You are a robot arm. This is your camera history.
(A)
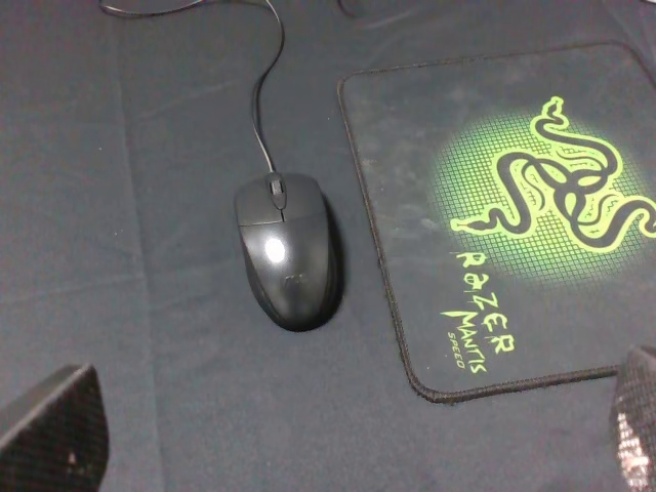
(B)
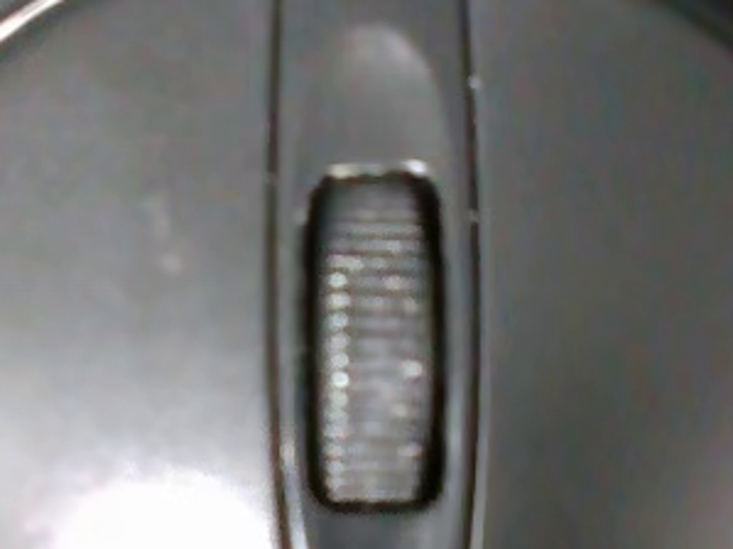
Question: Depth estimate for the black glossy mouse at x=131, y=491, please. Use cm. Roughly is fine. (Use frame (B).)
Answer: 9

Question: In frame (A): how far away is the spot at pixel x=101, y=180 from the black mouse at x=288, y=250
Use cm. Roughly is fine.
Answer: 16

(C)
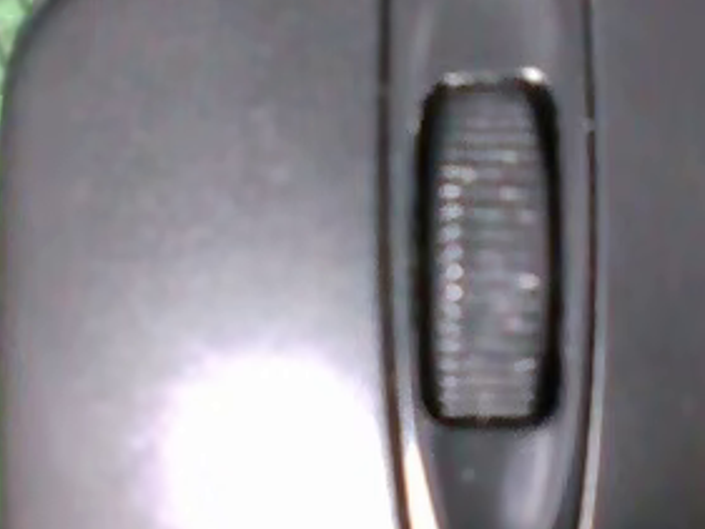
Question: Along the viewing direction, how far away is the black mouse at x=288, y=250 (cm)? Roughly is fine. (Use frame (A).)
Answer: 38

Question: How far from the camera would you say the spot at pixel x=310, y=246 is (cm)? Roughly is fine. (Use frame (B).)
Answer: 9

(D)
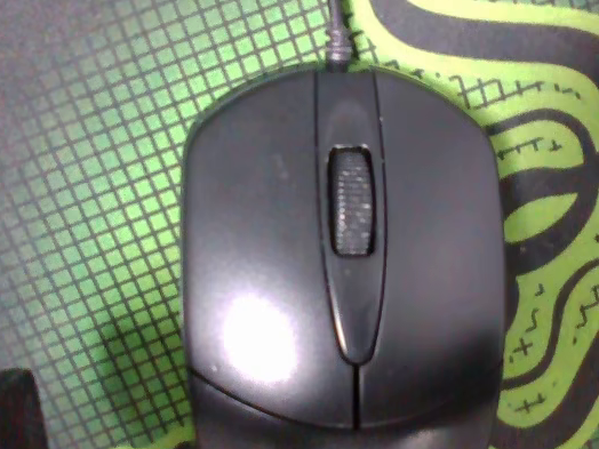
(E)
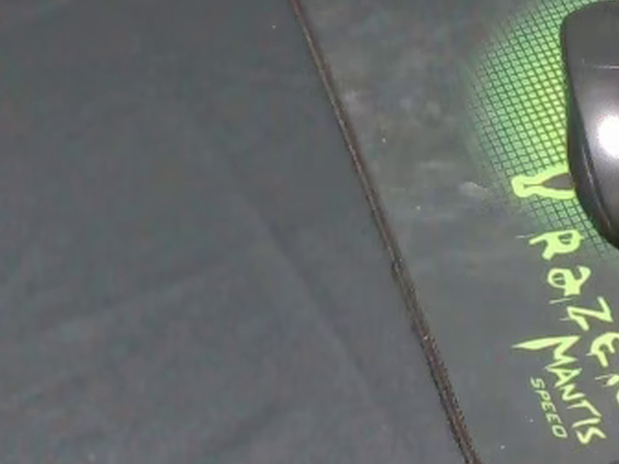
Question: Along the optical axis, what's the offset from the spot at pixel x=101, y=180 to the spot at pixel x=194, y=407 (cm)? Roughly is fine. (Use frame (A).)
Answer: -9

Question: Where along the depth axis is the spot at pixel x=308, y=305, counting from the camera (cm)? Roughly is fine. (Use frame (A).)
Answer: 37

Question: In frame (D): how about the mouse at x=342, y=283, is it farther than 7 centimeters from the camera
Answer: yep

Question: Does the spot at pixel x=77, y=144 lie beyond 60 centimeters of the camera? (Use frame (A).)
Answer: nope

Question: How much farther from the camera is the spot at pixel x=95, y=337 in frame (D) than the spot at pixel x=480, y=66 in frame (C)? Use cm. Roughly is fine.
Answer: 5

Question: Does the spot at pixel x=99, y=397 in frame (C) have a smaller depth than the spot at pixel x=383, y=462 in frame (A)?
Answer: yep

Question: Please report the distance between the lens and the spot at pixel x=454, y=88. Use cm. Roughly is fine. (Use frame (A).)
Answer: 49

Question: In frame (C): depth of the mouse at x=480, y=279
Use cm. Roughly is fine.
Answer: 9

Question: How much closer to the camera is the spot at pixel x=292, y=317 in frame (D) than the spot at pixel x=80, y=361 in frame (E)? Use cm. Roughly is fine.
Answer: 29

